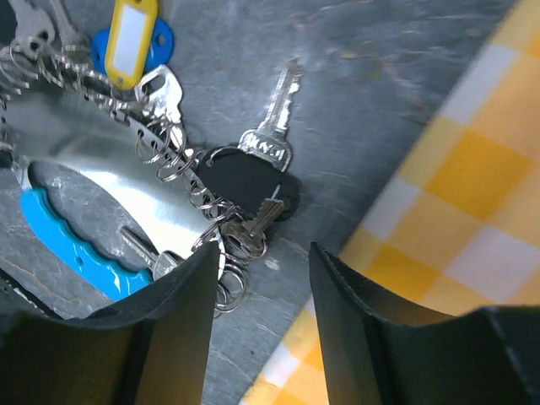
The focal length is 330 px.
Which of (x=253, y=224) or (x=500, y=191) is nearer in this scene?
(x=500, y=191)

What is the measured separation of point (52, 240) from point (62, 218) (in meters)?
0.016

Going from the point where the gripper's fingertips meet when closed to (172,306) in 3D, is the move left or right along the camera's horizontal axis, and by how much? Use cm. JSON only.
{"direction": "left", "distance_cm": 2.2}

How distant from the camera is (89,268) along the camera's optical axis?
0.706ft

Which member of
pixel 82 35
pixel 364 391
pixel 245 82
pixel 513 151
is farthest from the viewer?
pixel 82 35

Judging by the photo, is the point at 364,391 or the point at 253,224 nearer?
the point at 364,391

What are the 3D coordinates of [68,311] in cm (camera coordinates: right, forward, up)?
(-15.1, 24.7, -8.2)

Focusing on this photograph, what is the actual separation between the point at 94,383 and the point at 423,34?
0.137 meters

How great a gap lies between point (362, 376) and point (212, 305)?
6.6 cm

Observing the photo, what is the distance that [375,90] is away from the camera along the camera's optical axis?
128 mm

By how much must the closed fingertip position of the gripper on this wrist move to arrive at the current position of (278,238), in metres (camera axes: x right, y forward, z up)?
(0.007, 0.013, 0.004)

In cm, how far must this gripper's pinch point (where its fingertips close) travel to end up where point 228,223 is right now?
2.8

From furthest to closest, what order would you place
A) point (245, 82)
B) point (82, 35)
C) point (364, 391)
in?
1. point (82, 35)
2. point (245, 82)
3. point (364, 391)

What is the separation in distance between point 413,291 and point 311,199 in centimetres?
5.8

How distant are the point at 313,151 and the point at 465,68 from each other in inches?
2.47

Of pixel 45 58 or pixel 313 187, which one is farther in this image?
pixel 45 58

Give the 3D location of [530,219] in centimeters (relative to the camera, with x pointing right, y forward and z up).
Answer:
(9.3, 11.6, -0.6)

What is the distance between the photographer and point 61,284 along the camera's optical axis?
0.241 m

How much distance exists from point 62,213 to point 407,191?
211 millimetres

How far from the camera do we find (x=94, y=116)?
18.3 cm

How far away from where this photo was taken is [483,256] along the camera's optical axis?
12.5 centimetres

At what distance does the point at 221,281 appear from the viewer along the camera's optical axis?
18.4 cm

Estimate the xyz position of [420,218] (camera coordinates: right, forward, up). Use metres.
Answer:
(0.059, 0.127, -0.006)

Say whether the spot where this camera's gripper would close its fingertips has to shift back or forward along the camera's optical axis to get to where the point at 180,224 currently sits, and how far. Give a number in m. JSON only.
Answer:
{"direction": "forward", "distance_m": 0.033}

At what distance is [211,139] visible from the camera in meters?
0.161

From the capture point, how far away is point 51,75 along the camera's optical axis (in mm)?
182

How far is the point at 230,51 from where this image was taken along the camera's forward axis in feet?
0.475
